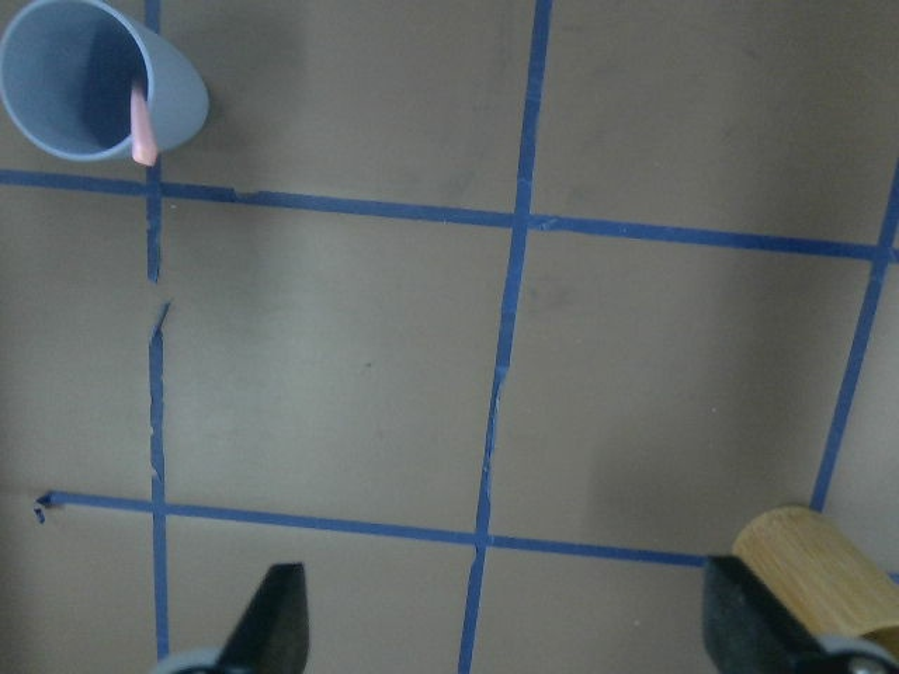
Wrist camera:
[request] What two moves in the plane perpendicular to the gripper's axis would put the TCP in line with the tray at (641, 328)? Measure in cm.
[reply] I don't see any tray in this image.
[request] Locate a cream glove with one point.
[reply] I can't tell, because I don't see any cream glove.
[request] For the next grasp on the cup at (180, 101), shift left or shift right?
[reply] Left
